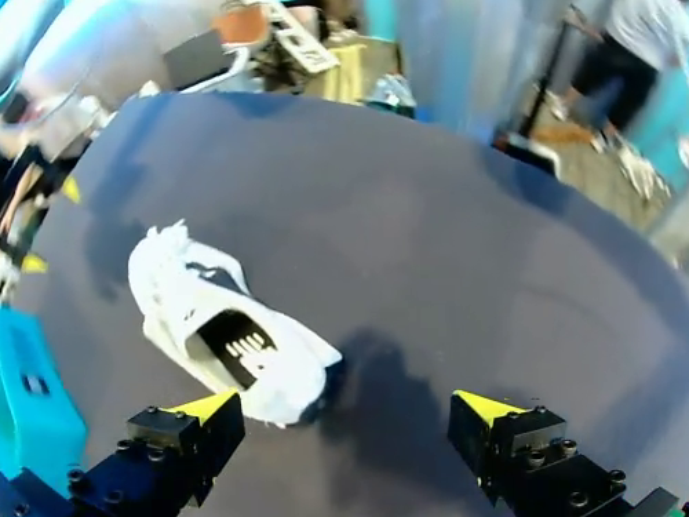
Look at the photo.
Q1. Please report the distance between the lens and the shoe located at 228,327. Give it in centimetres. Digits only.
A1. 25.1

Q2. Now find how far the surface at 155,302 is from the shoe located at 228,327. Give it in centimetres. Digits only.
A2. 7.3

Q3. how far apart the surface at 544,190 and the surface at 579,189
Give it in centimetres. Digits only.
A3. 131.0

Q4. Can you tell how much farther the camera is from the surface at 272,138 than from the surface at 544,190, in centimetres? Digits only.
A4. 9.6

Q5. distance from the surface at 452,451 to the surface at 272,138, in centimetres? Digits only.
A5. 45.3

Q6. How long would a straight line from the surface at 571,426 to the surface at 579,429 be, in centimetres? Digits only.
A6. 1.4

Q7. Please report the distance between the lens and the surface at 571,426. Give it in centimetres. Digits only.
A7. 19.5

